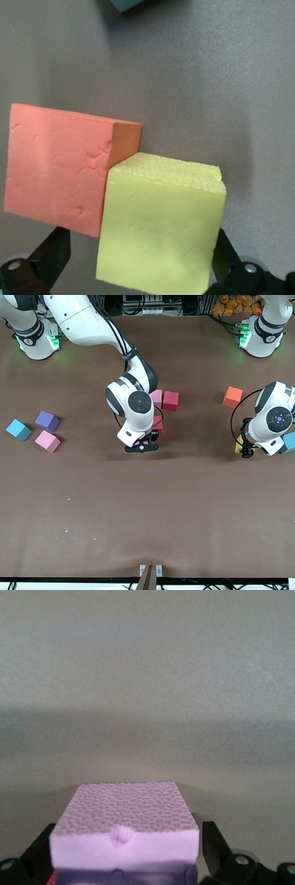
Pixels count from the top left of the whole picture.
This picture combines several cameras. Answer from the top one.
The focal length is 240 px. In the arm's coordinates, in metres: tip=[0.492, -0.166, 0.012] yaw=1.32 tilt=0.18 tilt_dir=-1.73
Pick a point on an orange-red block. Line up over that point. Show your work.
Orange-red block: pixel (65, 175)
Where the gripper would land: (140, 240)
Offset right in the image ≈ -0.028 m
Offset up in the image ≈ 0.054 m
Image right, in the arm's axes = (cos(yaw), sin(yaw)) = (cos(1.32), sin(1.32)) = (0.248, 0.969)
Image up, in the arm's axes = (-sin(yaw), cos(yaw)) = (-0.969, 0.248)
Move = offset right · image right + offset up · image up = -0.028 · (0.248, 0.969) + 0.054 · (-0.969, 0.248) = (-0.059, -0.014) m
Goal = tip + move = (0.492, -0.166) + (-0.059, -0.014) = (0.433, -0.180) m
Distance to move = √((-0.059)² + (-0.014)²) = 0.061 m
Lined up to begin with (within 0.02 m)? 0.061 ≥ 0.02, so no
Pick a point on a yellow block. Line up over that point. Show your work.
Yellow block: pixel (159, 230)
Where the gripper would land: (140, 240)
Offset right in the image ≈ 0.021 m
Offset up in the image ≈ 0.027 m
Image right, in the arm's axes = (cos(yaw), sin(yaw)) = (cos(1.32), sin(1.32)) = (0.248, 0.969)
Image up, in the arm's axes = (-sin(yaw), cos(yaw)) = (-0.969, 0.248)
Move = offset right · image right + offset up · image up = 0.021 · (0.248, 0.969) + 0.027 · (-0.969, 0.248) = (-0.021, 0.027) m
Goal = tip + move = (0.492, -0.166) + (-0.021, 0.027) = (0.471, -0.139) m
Distance to move = √((-0.021)² + 0.027²) = 0.034 m
Lined up to begin with (within 0.02 m)? 0.034 ≥ 0.02, so no
